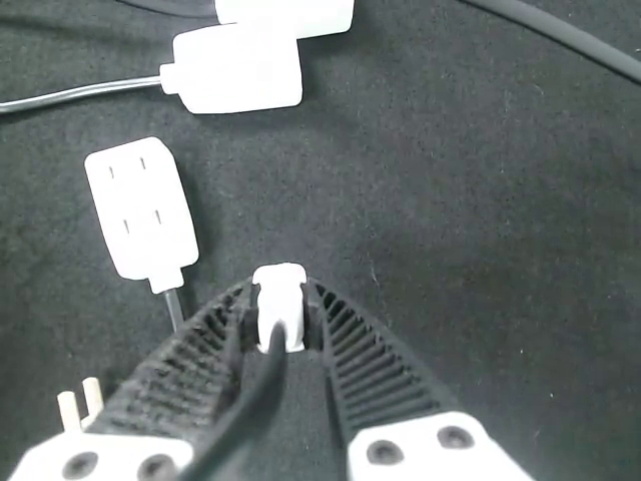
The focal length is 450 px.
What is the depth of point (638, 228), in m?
0.18
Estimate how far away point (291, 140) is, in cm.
18.9
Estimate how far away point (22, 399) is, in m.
0.17
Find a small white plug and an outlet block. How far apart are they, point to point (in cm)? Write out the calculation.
Small white plug: pixel (278, 316), depth ≈ 12.2 cm
Outlet block: pixel (139, 210), depth ≈ 16.5 cm
Difference across the image ≈ 6.2 cm
Depth difference = 16.5 - 12.2 = 4.3 cm
Total distance = √(difference across the image² + depth difference²) = √(6.2² + 4.3²) = 7.5 cm
